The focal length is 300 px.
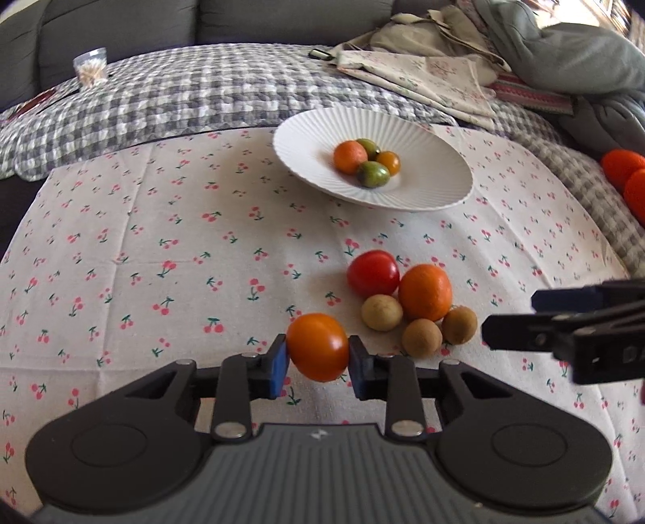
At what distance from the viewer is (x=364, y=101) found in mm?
396

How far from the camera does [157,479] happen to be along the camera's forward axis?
4.0cm

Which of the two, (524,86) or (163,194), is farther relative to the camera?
(524,86)

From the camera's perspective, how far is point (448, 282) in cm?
19.6

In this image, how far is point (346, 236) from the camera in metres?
0.257

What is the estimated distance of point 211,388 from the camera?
90 mm

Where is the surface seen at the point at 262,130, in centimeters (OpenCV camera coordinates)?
(-7.5, -18.7, 36.5)

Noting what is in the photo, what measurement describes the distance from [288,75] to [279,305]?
0.381 meters

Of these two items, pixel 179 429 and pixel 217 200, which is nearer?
pixel 179 429

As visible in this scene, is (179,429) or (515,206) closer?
(179,429)

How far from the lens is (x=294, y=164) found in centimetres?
25.9

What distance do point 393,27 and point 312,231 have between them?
0.732 metres

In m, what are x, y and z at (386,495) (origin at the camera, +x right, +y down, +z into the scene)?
(0.012, 0.040, 0.041)

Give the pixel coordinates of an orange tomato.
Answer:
(318, 346)

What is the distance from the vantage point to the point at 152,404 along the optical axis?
64mm

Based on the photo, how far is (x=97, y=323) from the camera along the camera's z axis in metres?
0.179

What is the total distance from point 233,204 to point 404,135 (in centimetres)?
23.2

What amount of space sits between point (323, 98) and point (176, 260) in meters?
0.312
